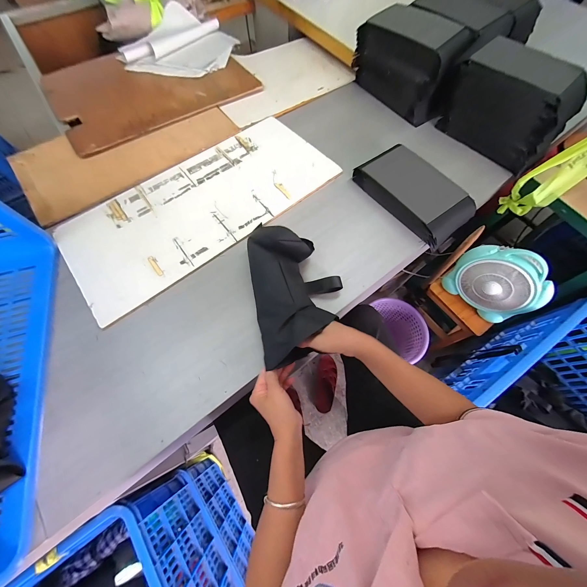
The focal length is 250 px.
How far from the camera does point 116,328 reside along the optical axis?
1.671ft

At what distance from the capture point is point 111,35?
0.920 m

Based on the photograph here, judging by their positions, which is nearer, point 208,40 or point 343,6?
point 208,40

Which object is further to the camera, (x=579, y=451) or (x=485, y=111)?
(x=485, y=111)

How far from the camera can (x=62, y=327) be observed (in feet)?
1.639

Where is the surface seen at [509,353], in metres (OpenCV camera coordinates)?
(0.662, 0.185, 0.760)

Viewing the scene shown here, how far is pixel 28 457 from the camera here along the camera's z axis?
0.407 m

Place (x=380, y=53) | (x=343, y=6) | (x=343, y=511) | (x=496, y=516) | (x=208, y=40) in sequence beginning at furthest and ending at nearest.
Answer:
(x=343, y=6) > (x=208, y=40) > (x=380, y=53) > (x=343, y=511) > (x=496, y=516)

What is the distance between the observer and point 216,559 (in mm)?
671

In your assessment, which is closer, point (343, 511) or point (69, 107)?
point (343, 511)

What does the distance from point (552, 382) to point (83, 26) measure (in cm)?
249.7

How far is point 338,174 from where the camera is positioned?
676 millimetres

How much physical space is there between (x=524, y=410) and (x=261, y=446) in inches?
38.51

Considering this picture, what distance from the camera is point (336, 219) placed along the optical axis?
2.041 ft

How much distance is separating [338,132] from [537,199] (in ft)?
1.901

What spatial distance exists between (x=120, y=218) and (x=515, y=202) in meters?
1.093

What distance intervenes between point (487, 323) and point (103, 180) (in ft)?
4.042

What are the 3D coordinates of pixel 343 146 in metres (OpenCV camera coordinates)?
(0.148, -0.437, 0.737)

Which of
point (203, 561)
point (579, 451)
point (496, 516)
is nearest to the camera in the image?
point (496, 516)

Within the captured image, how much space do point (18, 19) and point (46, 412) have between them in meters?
1.581

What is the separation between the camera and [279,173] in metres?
0.672

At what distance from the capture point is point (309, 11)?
3.312 feet

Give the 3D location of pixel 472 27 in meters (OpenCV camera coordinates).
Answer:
(0.478, -0.711, 0.663)
